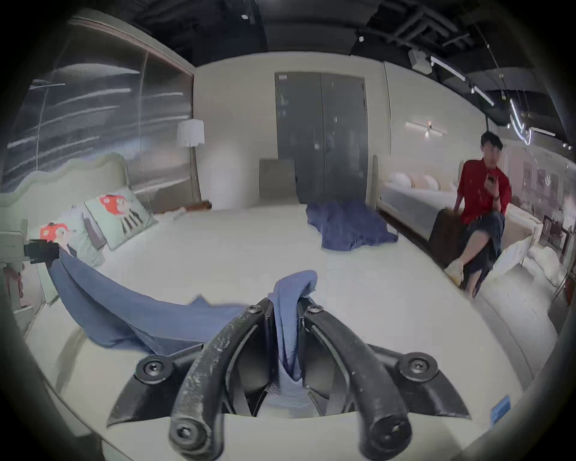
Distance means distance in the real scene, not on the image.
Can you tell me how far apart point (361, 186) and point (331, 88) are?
1.688 m

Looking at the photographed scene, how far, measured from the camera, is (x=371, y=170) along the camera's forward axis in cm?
250.3

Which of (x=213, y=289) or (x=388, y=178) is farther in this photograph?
(x=388, y=178)

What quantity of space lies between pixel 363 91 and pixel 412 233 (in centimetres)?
233.0

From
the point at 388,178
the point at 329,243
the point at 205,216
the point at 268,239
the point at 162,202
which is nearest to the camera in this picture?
the point at 329,243

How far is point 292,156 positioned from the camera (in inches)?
96.45

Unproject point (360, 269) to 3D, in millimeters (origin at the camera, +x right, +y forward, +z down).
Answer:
(207, 453, 111)

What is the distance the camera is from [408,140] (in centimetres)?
222.1

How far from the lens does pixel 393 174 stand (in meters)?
2.214

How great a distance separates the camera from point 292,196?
1696mm

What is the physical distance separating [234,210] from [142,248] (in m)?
0.609

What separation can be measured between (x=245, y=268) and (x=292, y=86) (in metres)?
2.775

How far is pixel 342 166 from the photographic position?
251.1cm

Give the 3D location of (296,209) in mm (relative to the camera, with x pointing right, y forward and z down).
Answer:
(52, 1003, -123)

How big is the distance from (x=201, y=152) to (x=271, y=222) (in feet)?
7.705

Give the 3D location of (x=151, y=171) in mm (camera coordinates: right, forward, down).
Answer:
(-1558, 1457, -674)

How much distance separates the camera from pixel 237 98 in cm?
205.5

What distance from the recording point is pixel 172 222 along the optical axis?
0.929m

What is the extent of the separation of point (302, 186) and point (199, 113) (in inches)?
84.20

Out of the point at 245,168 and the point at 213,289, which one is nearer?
the point at 213,289

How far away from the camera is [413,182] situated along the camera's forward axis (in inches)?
76.71

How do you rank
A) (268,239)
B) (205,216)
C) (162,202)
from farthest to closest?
(162,202) > (205,216) > (268,239)

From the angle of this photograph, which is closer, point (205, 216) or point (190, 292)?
point (190, 292)
